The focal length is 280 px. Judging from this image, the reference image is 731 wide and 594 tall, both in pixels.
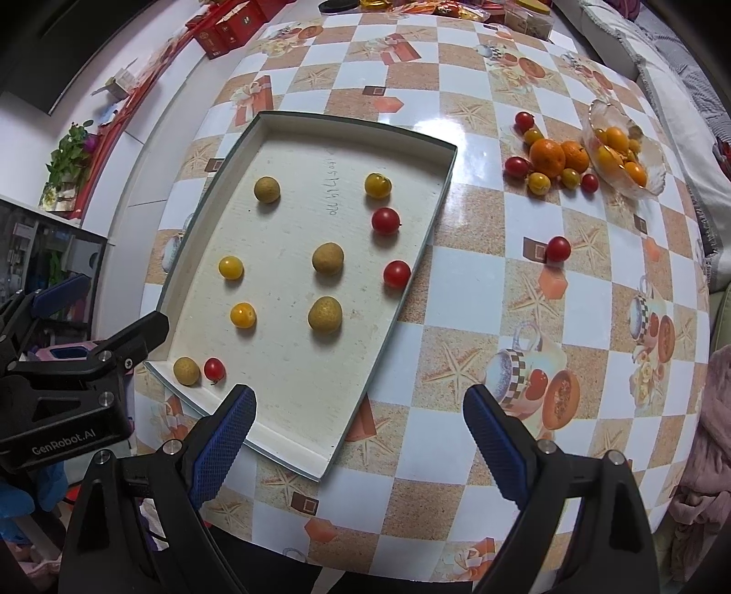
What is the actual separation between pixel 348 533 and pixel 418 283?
0.241 meters

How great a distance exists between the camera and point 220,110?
0.279 meters

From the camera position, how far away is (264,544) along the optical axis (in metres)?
0.217

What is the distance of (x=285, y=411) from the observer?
0.748 feet

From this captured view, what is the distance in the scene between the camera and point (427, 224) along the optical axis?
8.85 inches

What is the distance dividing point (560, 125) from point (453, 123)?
0.145 m

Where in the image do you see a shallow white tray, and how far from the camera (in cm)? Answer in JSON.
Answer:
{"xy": [292, 448], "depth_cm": 22.1}

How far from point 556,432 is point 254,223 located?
1.123ft

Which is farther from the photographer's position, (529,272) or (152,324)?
(529,272)

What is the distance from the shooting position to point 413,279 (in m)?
0.224

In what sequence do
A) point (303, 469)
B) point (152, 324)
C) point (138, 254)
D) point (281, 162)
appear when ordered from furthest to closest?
1. point (138, 254)
2. point (281, 162)
3. point (303, 469)
4. point (152, 324)

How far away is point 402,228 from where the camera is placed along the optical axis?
22.7 centimetres

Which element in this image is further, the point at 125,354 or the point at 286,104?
the point at 286,104

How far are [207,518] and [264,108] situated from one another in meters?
0.506

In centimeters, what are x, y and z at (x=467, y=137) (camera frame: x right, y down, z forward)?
(11.0, -17.6, 22.9)

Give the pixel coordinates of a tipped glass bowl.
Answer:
(648,155)

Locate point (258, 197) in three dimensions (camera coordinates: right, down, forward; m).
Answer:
(-0.094, -0.107, 0.237)

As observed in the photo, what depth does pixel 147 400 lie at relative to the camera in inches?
9.90

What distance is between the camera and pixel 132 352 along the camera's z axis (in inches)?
3.84
